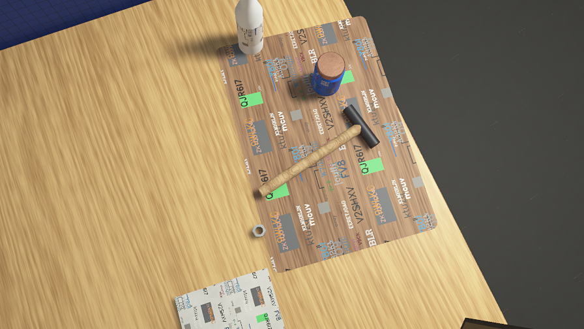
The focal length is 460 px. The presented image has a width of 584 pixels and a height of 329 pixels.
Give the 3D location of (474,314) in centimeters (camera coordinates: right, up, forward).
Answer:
(39.3, -32.4, 99.3)

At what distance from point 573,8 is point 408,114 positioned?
94.3 centimetres

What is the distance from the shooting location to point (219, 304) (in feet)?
3.150

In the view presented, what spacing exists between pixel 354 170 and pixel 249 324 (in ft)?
1.329

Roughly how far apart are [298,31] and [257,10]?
194 mm

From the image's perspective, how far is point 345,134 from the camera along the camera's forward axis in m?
1.052

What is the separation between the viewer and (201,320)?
950 mm

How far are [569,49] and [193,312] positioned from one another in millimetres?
1956

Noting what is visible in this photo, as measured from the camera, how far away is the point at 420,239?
1028 mm

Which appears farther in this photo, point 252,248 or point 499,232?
point 499,232

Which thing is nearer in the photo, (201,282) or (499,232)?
(201,282)

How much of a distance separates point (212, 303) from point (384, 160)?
1.624 ft

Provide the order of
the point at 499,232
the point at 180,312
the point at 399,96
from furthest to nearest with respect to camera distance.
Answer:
1. the point at 399,96
2. the point at 499,232
3. the point at 180,312

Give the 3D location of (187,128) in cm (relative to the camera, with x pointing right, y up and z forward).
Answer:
(-24.2, 8.4, 106.4)

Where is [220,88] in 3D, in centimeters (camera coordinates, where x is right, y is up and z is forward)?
(-16.9, 18.0, 109.3)

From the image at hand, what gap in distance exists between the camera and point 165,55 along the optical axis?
110.7 centimetres

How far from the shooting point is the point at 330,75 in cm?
100.2

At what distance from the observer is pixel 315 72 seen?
3.378 feet

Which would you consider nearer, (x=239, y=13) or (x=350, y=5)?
(x=239, y=13)

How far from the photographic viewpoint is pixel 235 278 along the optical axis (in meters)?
0.975

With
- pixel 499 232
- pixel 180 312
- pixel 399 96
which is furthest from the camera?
pixel 399 96

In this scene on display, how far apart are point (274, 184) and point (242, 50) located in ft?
1.120

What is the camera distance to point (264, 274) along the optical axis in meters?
0.980
